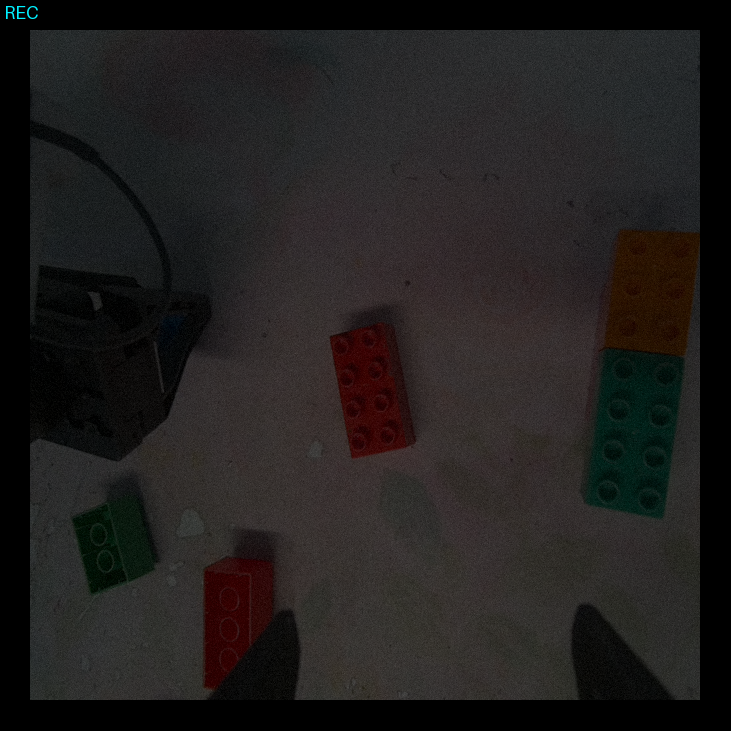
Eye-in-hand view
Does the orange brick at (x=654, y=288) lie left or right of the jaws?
right
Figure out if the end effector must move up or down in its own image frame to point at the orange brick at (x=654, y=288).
up
